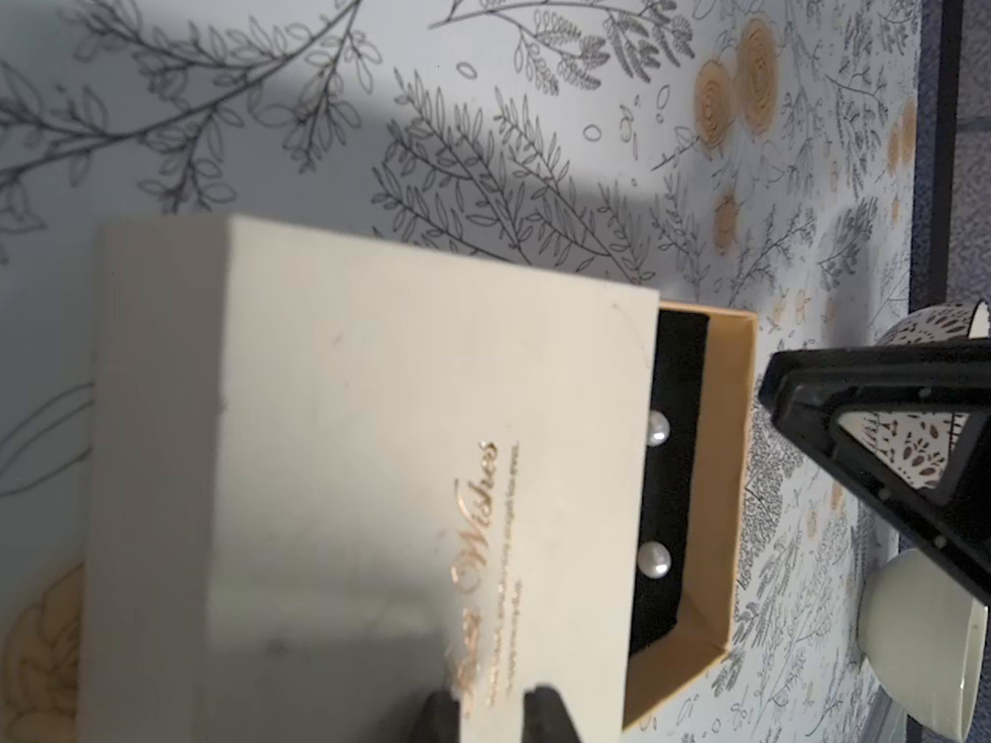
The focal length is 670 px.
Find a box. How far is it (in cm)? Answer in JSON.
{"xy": [369, 461], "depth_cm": 8.0}
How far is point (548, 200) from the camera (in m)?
0.16
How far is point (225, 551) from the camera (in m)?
0.07
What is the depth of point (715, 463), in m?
0.21
